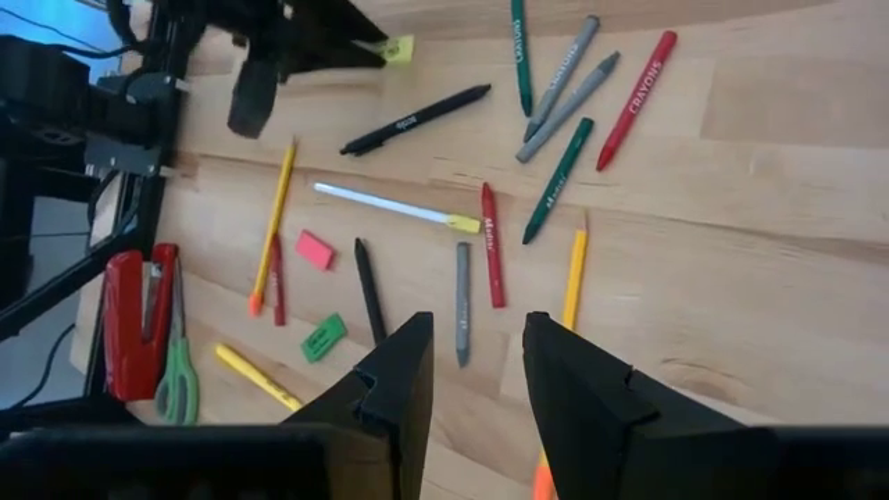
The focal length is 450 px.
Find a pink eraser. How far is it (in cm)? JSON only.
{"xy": [313, 249], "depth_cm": 40.5}
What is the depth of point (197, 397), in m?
0.488
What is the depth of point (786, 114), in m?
0.231
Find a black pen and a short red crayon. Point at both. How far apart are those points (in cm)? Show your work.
Black pen: pixel (464, 97), depth ≈ 33.1 cm
Short red crayon: pixel (653, 71), depth ≈ 26.4 cm
Gap across the image ≈ 10.9 cm
Depth gap = 33.1 - 26.4 = 6.7 cm
Straight-line distance = √(gap across the image² + depth gap²) = √(10.9² + 6.7²) = 12.8 cm
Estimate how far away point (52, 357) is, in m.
0.600
